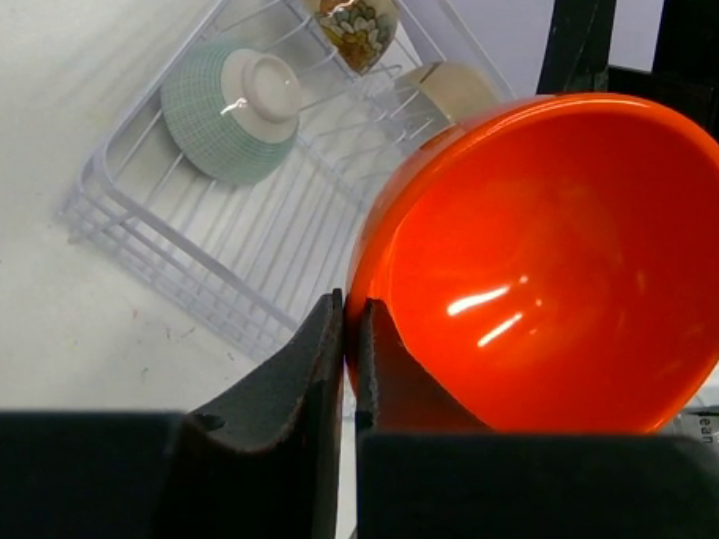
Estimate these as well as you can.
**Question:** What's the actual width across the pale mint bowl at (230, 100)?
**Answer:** ~96 mm

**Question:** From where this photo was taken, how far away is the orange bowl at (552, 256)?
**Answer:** ~191 mm

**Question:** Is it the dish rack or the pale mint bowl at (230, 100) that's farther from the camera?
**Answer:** the dish rack

